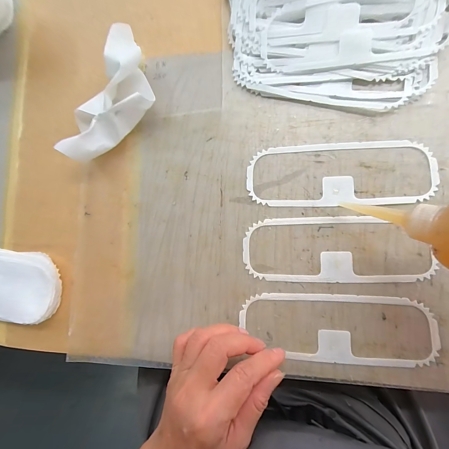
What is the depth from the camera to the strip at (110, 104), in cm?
28.0
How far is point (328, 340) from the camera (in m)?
0.247
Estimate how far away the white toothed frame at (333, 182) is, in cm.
25.9
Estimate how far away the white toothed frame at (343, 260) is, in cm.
25.4
